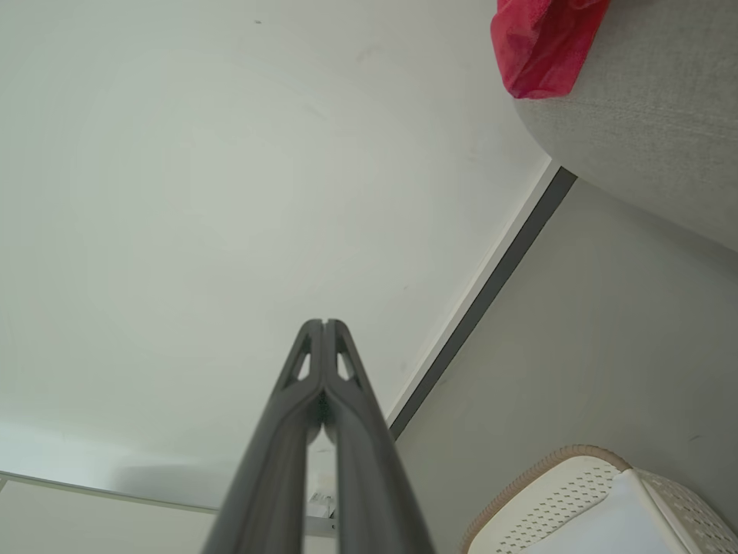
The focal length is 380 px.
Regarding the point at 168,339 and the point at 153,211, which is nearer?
the point at 153,211

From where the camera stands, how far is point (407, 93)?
2.013ft

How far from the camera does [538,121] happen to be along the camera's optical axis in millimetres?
373

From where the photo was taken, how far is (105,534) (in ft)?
2.319

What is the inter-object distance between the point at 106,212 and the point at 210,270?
201 millimetres

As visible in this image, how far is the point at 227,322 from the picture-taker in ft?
2.498

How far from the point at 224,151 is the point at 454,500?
2.591 ft

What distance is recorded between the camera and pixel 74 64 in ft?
1.681

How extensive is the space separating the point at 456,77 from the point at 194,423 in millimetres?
935

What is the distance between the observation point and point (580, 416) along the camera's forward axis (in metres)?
0.570

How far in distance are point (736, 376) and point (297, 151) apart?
0.638 m

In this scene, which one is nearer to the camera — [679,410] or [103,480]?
[679,410]

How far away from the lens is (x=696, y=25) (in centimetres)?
20.5

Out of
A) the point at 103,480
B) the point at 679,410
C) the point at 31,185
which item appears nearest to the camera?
the point at 679,410

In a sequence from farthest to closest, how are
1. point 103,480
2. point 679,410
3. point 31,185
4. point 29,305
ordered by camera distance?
point 103,480 → point 29,305 → point 31,185 → point 679,410

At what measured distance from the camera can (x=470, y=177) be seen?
2.281 feet

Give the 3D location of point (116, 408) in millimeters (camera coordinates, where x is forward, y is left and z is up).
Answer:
(829, 619, -321)

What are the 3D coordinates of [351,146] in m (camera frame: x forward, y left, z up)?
(0.637, 0.032, 0.215)

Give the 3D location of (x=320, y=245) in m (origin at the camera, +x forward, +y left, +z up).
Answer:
(0.712, 0.094, 0.061)

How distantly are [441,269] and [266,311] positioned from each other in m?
0.369

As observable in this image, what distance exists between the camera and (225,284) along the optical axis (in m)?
0.721

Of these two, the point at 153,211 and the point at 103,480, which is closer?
the point at 153,211

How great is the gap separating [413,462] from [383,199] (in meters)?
0.646
